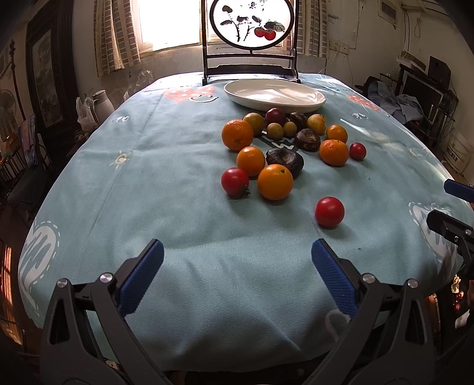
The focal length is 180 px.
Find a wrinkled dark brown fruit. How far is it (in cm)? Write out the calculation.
Pixel: (288, 158)
Opposite edges: (268, 150), (301, 169)
Size in the image = √((301 - 268)² + (169 - 150)²) = 38 px
Physical size ≈ 4.8 cm
Distance from the camera = focal length × physical size / size in the image = 180 × 4.8 / 38 = 22.7 cm
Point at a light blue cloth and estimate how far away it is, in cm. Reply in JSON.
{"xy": [237, 297], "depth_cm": 11.6}
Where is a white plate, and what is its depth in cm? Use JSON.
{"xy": [255, 94], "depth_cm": 44.6}
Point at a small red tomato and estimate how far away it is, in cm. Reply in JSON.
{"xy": [329, 209], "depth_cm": 15.7}
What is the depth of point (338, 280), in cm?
7.2
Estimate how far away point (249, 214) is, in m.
0.183
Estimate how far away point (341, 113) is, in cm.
38.4
